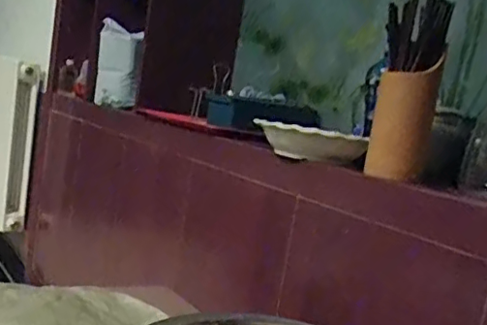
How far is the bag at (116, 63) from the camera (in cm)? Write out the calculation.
Endpoints: (112, 18), (101, 105)
Real size ≈ 28.0 cm
Size in the image = √((112 - 101)² + (105 - 18)²) = 88 px
Focal length ≈ 590 px
Distance = focal length × real size / size in the image = 590 × 28.0 / 88 = 187.7 cm
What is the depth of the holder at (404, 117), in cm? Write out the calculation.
Endpoints: (444, 53), (364, 174)
Real size ≈ 22.0 cm
Size in the image = √((444 - 364)² + (174 - 53)²) = 145 px
Distance = focal length × real size / size in the image = 590 × 22.0 / 145 = 89.5 cm
